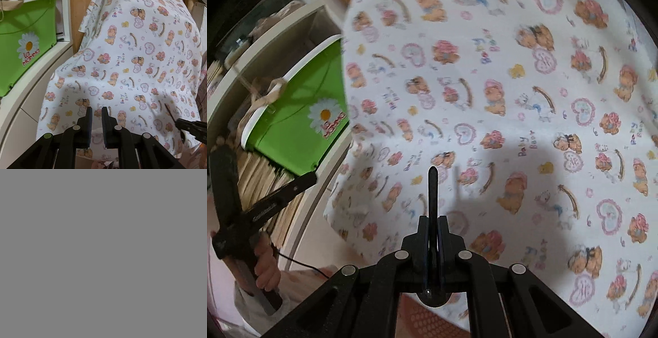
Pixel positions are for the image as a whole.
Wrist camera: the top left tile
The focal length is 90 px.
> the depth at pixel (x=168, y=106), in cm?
25.6
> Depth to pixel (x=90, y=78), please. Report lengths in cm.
28.2
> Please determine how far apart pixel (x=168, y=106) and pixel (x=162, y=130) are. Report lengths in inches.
3.7
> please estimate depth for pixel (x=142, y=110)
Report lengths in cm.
24.2
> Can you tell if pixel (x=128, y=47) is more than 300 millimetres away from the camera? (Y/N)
N
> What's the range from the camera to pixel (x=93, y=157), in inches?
6.0
